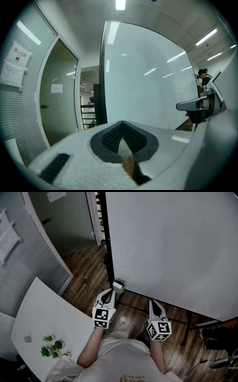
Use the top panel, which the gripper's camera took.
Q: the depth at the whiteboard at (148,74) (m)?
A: That's 0.244 m.
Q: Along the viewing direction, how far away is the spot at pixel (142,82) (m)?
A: Somewhere near 0.235 m.
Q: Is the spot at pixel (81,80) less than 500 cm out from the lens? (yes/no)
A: yes
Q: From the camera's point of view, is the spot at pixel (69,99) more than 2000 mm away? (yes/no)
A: no
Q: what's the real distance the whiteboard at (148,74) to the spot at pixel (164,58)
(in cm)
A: The distance is about 22.4 cm.
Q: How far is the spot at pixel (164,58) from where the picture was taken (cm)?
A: Somewhere near 28.0 cm.
